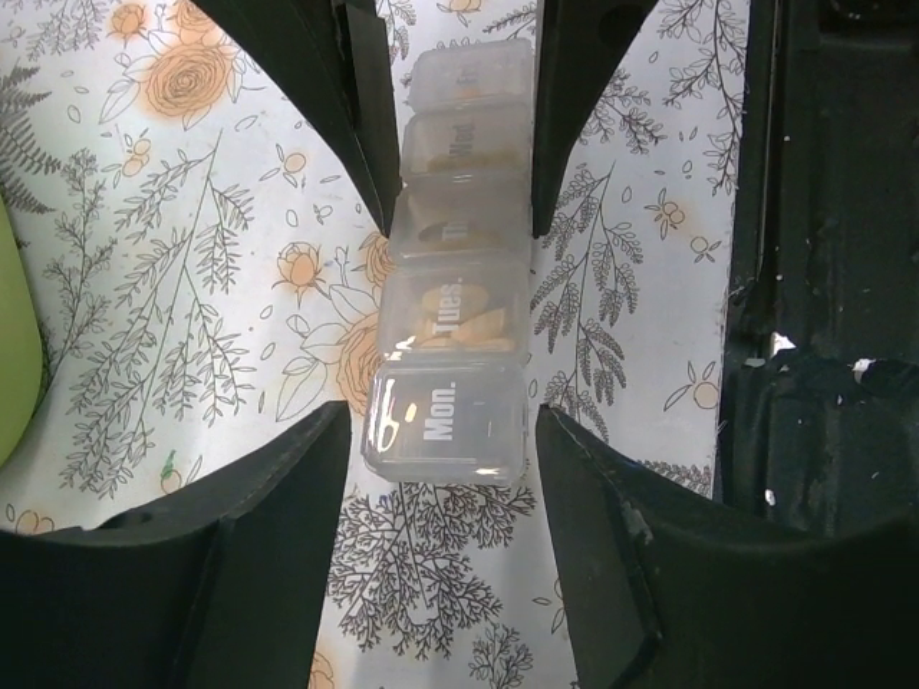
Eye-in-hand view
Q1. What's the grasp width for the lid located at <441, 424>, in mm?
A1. 30mm

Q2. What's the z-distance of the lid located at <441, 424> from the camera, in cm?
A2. 14.4cm

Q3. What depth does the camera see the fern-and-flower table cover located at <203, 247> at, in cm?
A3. 22.5cm

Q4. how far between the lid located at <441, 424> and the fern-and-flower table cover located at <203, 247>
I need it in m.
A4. 0.140m

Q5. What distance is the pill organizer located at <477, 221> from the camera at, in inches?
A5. 6.3in

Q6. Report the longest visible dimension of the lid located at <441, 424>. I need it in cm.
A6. 4.3cm

